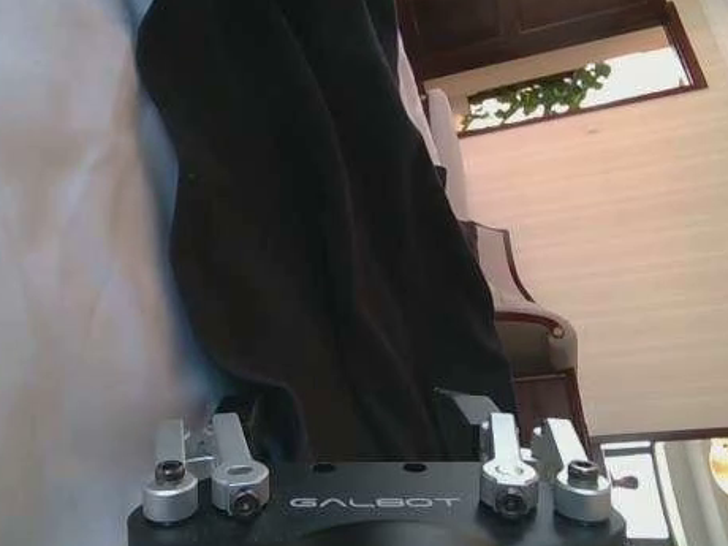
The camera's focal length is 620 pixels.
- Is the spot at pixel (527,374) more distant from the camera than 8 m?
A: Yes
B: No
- B
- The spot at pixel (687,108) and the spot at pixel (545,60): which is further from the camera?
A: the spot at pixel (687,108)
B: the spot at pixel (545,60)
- B
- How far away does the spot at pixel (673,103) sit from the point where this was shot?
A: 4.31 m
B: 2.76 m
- A
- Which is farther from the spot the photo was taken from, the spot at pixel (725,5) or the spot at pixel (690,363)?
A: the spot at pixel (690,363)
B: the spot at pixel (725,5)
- B
